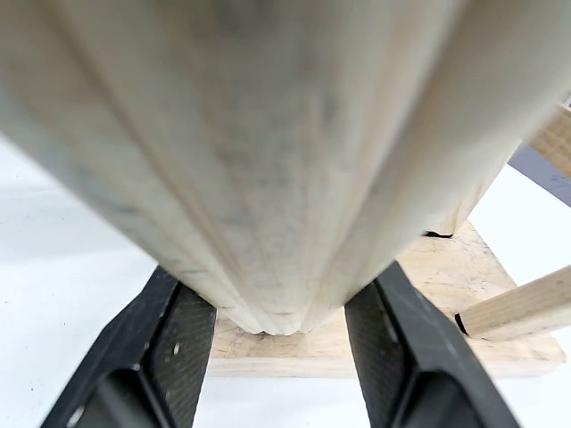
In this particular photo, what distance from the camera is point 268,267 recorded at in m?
0.063

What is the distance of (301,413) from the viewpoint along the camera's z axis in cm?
14.4

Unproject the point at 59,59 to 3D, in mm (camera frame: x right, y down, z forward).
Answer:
(-27, -21, 32)

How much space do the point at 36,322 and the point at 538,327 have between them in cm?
28.0

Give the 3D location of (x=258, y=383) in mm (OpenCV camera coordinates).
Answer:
(-13, 81, 145)

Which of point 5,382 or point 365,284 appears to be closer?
point 365,284

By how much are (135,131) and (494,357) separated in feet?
0.644

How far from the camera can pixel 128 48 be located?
0.031 metres

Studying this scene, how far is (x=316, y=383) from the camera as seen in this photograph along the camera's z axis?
0.148 metres

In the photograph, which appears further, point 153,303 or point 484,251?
point 484,251

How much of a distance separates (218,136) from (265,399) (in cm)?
14.6

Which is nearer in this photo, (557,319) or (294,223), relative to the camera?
(294,223)

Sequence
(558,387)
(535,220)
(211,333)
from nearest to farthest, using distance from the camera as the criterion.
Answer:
(211,333) → (558,387) → (535,220)

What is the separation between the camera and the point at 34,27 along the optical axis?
0.030m

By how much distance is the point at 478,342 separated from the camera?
0.152 meters

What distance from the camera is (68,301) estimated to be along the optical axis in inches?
6.91

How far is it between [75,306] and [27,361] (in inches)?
1.46

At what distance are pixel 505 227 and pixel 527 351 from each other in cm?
18.1

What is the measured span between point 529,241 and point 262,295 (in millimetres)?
331

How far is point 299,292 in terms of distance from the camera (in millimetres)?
71

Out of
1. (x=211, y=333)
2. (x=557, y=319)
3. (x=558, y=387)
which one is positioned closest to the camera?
(x=211, y=333)

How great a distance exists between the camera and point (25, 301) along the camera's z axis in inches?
6.70

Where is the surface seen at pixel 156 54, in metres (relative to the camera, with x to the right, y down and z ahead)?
(-0.015, -0.021, 0.032)
